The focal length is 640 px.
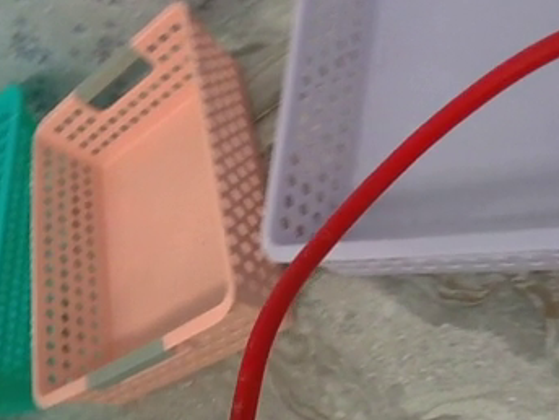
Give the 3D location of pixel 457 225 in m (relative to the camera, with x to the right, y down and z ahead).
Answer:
(0.109, 0.011, 0.406)

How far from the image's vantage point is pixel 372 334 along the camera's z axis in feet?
1.360

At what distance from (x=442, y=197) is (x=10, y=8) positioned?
18.02 inches

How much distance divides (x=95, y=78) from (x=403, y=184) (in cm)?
31.0

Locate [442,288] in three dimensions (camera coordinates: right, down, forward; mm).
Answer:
(99, 49, 398)

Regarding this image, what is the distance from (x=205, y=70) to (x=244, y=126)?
0.176ft

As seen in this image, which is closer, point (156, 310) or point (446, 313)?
point (446, 313)

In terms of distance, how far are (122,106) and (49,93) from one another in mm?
166

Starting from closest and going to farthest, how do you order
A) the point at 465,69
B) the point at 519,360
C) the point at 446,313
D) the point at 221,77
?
the point at 519,360 < the point at 446,313 < the point at 465,69 < the point at 221,77

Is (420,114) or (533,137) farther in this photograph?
(420,114)

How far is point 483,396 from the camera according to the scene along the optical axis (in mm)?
360

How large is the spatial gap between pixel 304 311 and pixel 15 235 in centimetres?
29.2

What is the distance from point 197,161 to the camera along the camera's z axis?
57.7 cm

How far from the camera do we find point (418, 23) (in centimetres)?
48.4

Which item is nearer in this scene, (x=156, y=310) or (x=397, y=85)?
(x=397, y=85)

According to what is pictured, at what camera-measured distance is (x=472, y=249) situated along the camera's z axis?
0.309m

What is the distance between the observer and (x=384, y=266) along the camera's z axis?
15.79 inches

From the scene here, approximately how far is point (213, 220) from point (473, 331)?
239 millimetres

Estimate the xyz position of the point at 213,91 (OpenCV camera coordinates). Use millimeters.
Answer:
(-52, -91, 505)

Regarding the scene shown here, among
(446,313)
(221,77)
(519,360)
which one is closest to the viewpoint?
(519,360)

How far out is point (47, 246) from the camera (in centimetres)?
55.6

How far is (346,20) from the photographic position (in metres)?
0.482

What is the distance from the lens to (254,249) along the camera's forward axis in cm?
43.9
